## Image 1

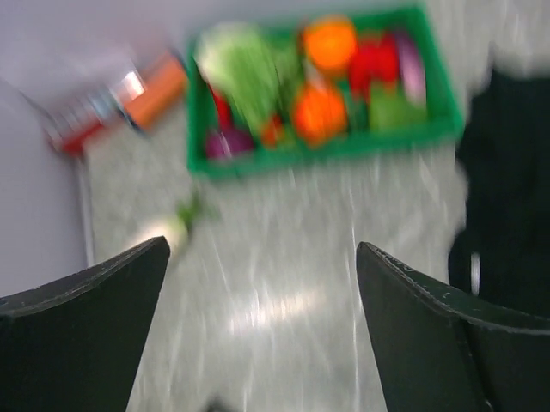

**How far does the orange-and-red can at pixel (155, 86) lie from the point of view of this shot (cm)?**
About 57.2 centimetres

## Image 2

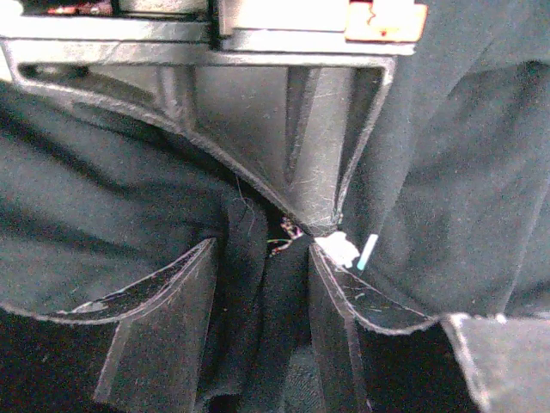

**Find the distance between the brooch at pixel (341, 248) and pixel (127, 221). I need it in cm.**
About 9.2 centimetres

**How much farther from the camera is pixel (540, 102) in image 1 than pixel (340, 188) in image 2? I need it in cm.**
36.1 centimetres

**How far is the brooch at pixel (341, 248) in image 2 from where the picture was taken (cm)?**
About 15.2 centimetres

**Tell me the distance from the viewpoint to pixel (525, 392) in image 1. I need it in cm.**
About 5.3 centimetres

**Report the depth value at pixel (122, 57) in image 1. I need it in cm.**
About 55.1 centimetres

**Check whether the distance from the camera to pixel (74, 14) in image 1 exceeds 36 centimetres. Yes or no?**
Yes

